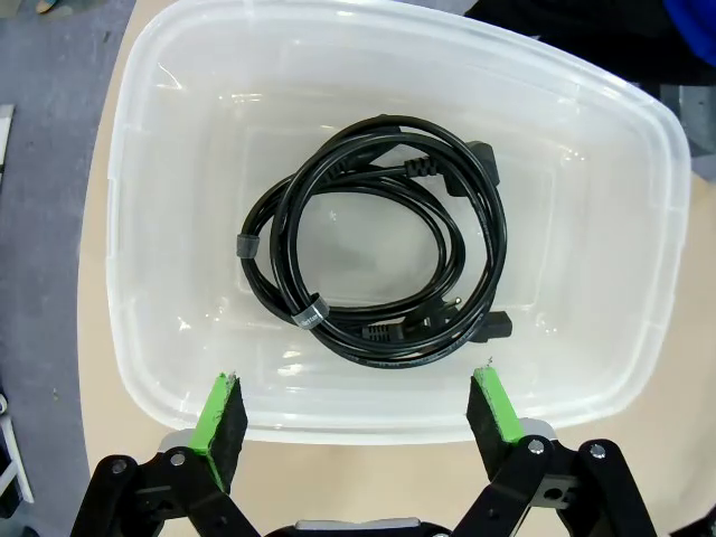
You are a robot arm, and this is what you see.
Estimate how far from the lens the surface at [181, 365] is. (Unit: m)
About 0.206 m from the camera.
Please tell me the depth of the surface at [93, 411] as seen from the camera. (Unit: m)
That's 0.287 m.
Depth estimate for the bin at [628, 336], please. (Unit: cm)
About 24.1 cm.
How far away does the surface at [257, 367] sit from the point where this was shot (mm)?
Close to 246 mm.
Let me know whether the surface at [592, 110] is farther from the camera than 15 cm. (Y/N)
Y.
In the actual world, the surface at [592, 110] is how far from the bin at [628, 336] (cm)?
Approximately 15.7 cm.
